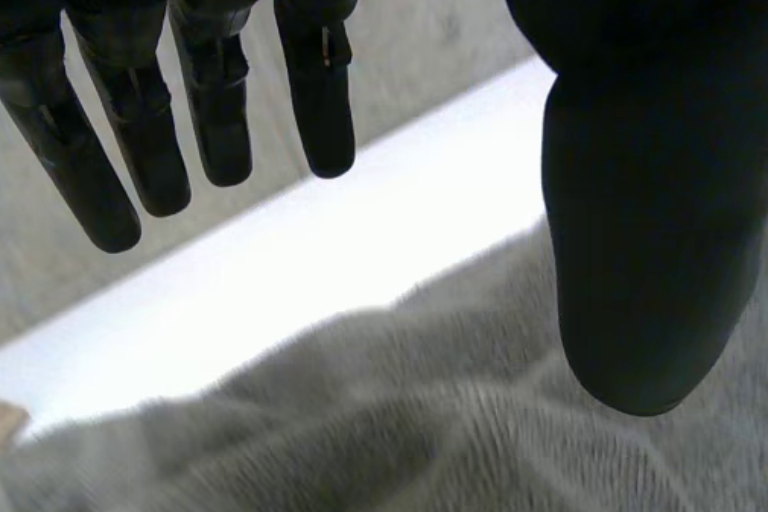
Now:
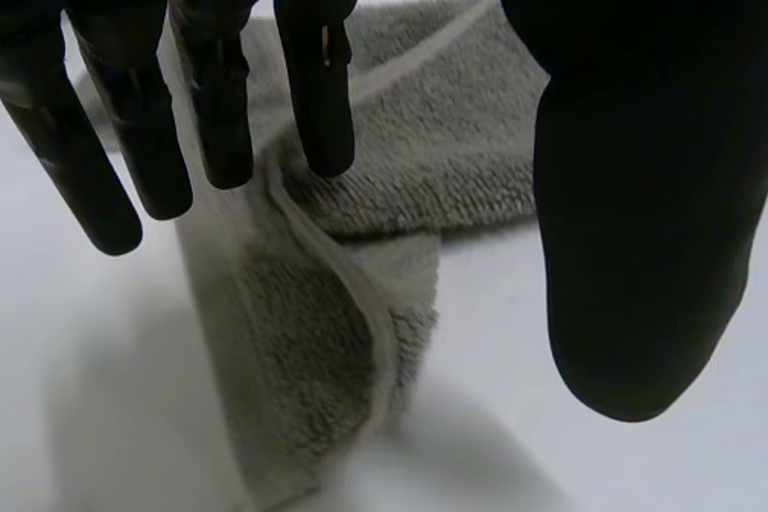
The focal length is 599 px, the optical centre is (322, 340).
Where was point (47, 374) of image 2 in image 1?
out of view
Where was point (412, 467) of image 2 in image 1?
out of view
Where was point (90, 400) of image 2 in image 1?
out of view
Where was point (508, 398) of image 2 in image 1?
out of view
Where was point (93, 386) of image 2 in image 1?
out of view
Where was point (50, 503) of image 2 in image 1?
out of view
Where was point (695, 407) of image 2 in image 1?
out of view
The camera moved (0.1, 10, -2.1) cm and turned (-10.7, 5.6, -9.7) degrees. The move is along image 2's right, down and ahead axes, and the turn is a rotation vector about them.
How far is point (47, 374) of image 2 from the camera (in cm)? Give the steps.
Same point in image 1: out of view, so can't triangulate
Depth by eye ≈ 19.8 cm
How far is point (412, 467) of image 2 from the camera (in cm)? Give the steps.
Same point in image 1: out of view, so can't triangulate
Depth by eye ≈ 14.8 cm
